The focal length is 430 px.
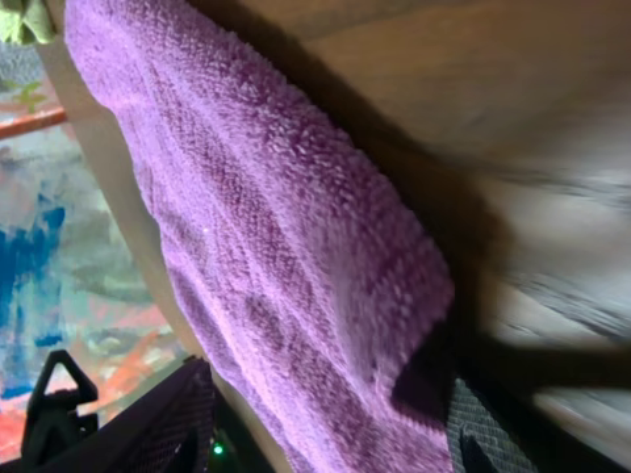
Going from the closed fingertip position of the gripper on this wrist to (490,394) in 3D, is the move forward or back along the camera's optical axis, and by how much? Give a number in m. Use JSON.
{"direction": "back", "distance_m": 0.019}

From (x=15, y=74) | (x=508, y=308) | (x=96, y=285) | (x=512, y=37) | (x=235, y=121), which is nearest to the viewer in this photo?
(x=512, y=37)

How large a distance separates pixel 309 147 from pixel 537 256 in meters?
0.048

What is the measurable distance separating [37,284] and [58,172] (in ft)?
0.999

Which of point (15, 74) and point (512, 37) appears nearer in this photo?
point (512, 37)

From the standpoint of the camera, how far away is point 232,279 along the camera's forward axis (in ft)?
0.653

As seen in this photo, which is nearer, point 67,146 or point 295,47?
point 295,47

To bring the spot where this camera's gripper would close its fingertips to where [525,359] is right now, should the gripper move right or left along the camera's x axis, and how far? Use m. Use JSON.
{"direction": "right", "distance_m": 0.036}

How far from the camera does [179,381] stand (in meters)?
0.080

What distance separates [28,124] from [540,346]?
123.0 centimetres

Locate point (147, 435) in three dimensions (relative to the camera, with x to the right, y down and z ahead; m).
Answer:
(-0.025, 0.029, 0.063)

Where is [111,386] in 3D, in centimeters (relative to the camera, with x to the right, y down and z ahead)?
(-64.2, 47.3, 134.9)

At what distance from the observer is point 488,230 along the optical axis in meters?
0.070

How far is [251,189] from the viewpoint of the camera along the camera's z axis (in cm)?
13.3

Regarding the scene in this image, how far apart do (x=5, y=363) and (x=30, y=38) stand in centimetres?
101.9

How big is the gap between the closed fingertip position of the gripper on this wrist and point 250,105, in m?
0.066

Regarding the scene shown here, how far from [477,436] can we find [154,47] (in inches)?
5.19

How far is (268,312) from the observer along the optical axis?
0.183m

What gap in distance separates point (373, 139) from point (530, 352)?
0.159 feet

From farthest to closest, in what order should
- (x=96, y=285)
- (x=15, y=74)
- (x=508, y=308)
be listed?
(x=96, y=285) → (x=15, y=74) → (x=508, y=308)

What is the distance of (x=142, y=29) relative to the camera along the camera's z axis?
0.433 ft

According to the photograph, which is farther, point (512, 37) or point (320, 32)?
point (320, 32)

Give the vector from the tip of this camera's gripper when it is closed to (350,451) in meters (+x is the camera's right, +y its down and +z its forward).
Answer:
(0.010, 0.041, 0.054)

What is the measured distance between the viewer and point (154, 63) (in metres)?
0.140

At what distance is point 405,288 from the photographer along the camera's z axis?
0.248 ft

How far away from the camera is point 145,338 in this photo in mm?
1359

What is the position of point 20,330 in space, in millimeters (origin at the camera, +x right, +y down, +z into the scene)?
(-785, 250, 1143)
